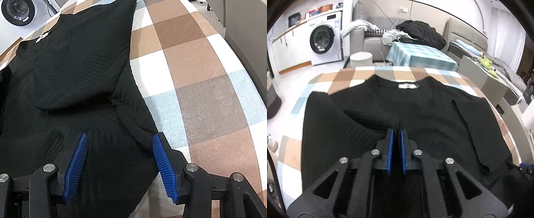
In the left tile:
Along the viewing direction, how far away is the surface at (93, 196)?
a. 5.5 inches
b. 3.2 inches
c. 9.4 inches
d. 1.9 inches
a.
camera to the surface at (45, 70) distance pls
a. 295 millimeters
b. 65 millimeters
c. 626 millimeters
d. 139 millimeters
a.
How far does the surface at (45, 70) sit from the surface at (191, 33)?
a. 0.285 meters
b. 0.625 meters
a.
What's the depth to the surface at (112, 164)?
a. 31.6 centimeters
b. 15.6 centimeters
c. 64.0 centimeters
b.
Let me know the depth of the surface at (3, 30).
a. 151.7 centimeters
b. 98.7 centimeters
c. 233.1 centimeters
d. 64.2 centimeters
a.
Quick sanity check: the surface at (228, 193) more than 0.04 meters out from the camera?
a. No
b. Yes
b.
